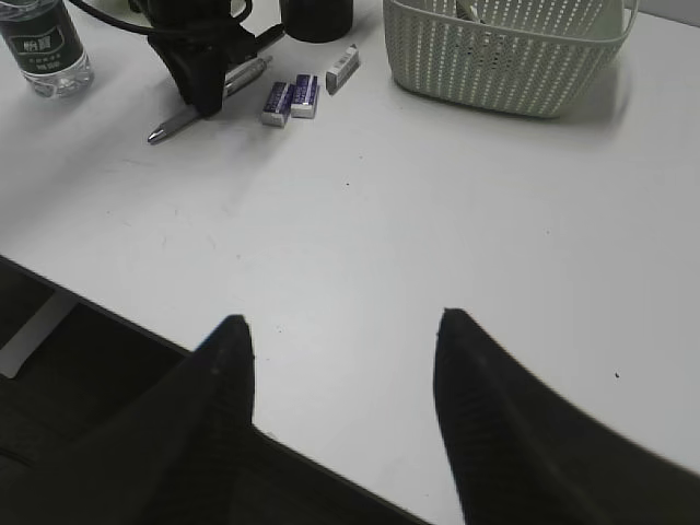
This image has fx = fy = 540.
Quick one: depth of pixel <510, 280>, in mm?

386

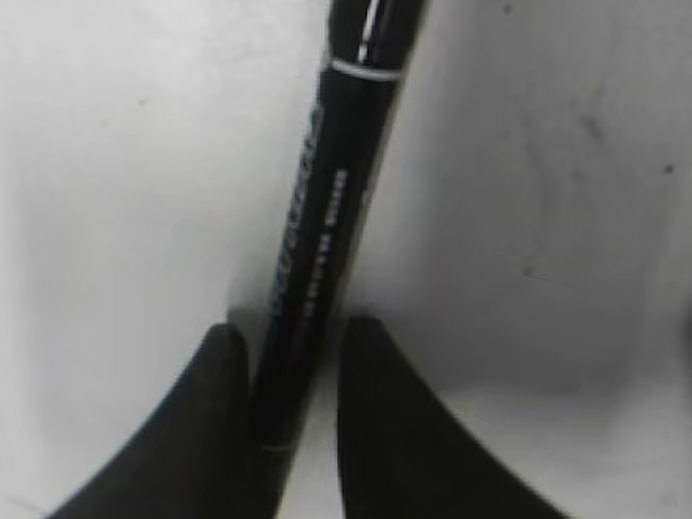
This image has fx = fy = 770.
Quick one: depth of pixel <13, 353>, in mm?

127

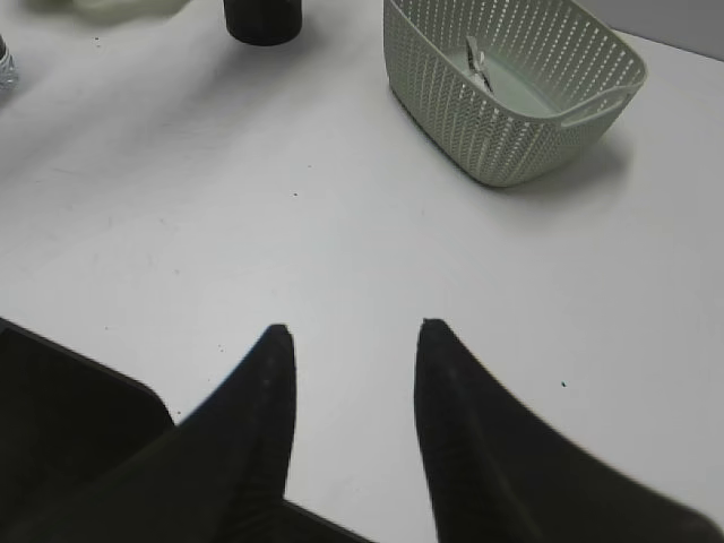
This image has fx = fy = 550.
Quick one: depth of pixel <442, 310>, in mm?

391

